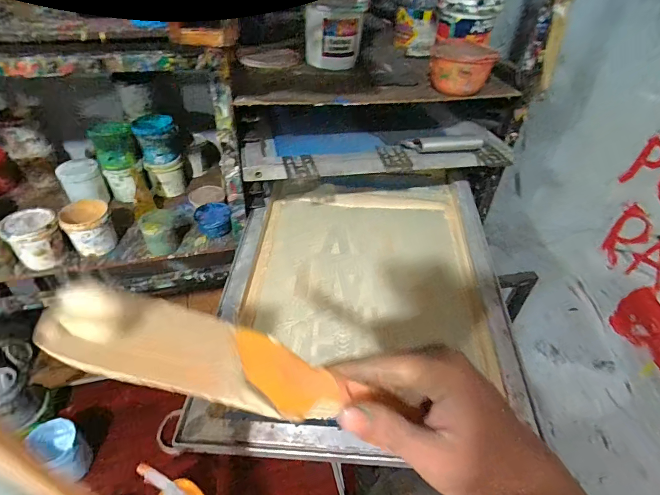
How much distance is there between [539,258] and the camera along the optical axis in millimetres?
1082

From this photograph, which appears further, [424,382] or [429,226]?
[429,226]

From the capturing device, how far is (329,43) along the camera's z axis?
2.424 feet

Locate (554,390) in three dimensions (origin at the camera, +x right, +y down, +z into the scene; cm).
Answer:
(66.9, 42.7, 112.4)

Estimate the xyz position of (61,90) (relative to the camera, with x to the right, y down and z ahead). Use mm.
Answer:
(-825, -483, 1157)

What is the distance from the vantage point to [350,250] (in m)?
0.733

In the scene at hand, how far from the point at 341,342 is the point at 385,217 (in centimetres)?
31.0

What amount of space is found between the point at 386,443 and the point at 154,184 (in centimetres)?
131.4

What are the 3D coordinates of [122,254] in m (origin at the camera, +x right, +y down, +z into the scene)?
(-0.610, 0.021, 1.109)

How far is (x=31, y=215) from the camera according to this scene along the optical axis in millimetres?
1022

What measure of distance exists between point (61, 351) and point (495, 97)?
2.644 feet

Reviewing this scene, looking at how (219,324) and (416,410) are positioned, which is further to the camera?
(416,410)

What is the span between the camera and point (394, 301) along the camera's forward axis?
656mm

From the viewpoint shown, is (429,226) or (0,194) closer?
(429,226)

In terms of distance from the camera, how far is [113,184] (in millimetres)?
1259

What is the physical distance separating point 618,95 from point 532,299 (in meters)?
0.571

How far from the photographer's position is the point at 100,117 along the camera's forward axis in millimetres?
1213

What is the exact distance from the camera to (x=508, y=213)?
119.1 centimetres

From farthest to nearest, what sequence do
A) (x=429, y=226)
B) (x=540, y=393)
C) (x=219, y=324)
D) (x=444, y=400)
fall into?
(x=540, y=393)
(x=429, y=226)
(x=444, y=400)
(x=219, y=324)

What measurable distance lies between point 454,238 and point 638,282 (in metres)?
0.452

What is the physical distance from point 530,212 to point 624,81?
1.248 ft

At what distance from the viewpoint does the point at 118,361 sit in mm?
140

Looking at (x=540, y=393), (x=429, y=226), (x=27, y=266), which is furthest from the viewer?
(x=540, y=393)
